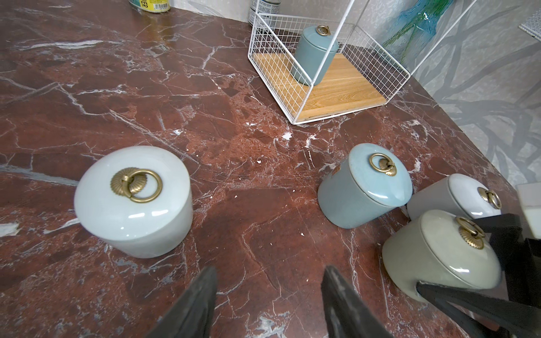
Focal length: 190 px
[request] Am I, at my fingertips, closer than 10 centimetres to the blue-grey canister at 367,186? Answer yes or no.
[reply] No.
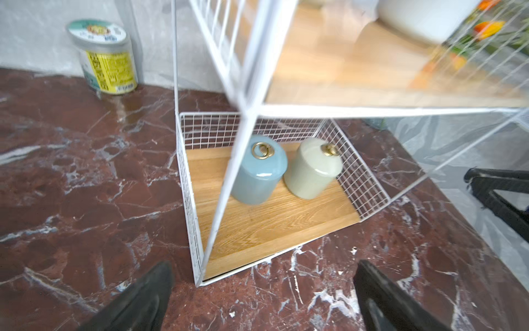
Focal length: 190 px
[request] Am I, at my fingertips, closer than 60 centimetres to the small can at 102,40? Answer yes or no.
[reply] Yes.
